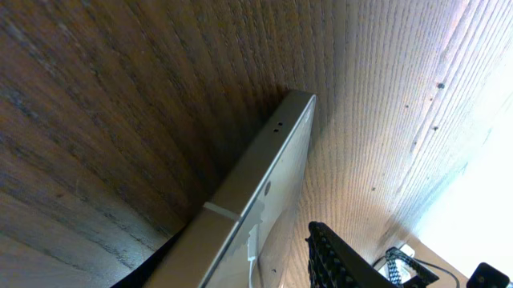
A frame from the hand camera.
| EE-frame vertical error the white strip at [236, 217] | 2.6 centimeters up. |
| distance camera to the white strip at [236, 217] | 6.7 centimeters. |
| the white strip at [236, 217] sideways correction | 0.5 centimeters left. |
